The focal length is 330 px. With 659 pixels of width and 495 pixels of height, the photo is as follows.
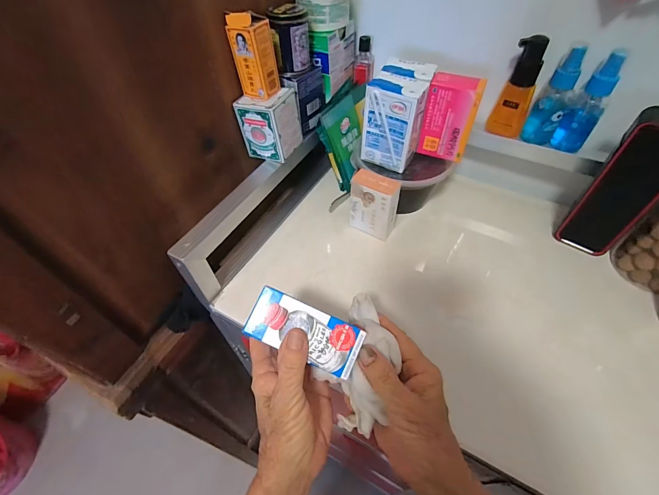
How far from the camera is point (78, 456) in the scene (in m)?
1.23

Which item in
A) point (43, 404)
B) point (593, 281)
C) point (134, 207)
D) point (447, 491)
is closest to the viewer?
point (447, 491)

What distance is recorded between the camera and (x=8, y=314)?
0.27 m

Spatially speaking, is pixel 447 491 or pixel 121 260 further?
pixel 121 260

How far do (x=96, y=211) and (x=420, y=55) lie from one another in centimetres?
46.1

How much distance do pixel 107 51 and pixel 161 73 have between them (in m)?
0.05

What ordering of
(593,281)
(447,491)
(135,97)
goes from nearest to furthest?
(447,491)
(135,97)
(593,281)

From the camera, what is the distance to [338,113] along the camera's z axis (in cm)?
47.7

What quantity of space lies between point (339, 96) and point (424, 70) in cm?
13.2

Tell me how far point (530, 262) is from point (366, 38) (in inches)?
15.47

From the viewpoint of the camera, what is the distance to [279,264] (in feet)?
1.46

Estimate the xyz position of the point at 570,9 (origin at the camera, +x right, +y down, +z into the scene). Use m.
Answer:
(0.266, -0.262, 0.362)

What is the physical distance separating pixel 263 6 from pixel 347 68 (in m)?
0.14

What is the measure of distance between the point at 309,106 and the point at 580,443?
491 mm

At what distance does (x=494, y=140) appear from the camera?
1.704ft

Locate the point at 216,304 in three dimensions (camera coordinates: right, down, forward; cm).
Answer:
(-14.1, 7.1, 41.0)

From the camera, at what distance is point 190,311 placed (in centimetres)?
42.7

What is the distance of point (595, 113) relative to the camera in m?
0.41

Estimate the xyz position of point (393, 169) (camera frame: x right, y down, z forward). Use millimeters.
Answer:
(88, -106, 445)

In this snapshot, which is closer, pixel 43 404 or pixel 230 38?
pixel 230 38

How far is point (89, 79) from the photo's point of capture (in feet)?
0.86

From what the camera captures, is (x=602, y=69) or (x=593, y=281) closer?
(x=602, y=69)

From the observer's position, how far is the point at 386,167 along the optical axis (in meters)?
0.45
